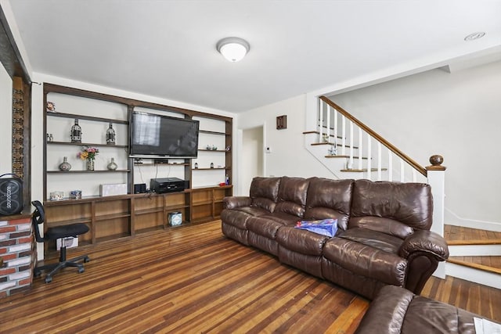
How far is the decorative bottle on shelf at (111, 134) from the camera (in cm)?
348.8
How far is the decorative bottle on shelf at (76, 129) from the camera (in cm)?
317.2
